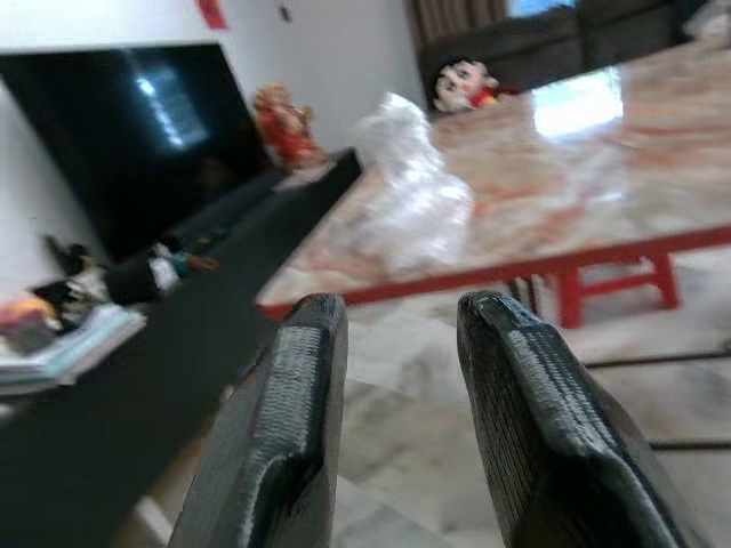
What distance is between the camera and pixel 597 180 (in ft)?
1.545

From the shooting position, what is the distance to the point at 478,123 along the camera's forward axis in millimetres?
945

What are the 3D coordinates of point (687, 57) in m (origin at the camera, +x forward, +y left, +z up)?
(0.865, -0.594, 0.412)

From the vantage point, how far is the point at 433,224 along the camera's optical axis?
436 mm

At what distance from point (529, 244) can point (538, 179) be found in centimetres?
16.7

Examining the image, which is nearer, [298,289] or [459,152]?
[298,289]

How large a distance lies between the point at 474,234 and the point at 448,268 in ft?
0.218

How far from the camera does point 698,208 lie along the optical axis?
1.172ft

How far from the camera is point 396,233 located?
0.425m

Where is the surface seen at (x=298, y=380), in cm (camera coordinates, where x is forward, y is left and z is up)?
(6.1, 0.9, -1.4)

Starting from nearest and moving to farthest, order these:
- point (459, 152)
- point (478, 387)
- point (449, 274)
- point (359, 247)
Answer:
point (478, 387)
point (449, 274)
point (359, 247)
point (459, 152)

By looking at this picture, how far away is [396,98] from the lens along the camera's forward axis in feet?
1.816

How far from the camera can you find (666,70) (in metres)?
0.837

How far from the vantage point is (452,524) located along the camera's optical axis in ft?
3.189

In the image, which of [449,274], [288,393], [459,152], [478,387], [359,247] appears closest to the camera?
[288,393]

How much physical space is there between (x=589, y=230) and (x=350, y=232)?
282mm

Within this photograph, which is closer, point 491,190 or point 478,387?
point 478,387

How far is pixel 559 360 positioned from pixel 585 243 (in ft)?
1.102

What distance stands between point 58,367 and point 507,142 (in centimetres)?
90.1

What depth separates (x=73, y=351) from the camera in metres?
0.907

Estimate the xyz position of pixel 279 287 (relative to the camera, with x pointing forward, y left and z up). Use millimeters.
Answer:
(519, 100, -11)

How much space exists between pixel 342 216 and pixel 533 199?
263mm

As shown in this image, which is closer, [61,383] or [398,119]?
[398,119]
